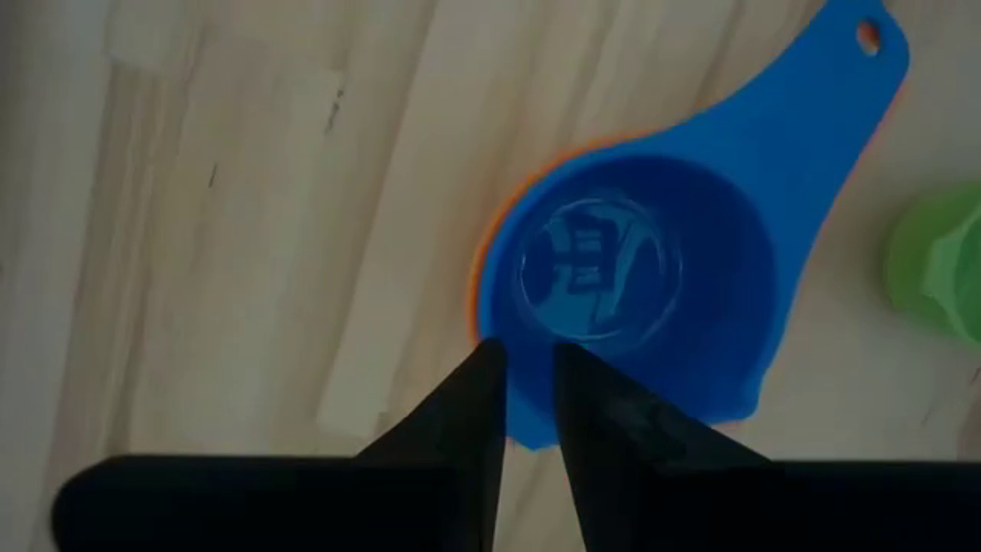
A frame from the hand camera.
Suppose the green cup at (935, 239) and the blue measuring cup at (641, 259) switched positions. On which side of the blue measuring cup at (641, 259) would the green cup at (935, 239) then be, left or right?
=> Left
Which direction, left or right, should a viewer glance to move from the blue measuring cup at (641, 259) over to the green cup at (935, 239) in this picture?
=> Right
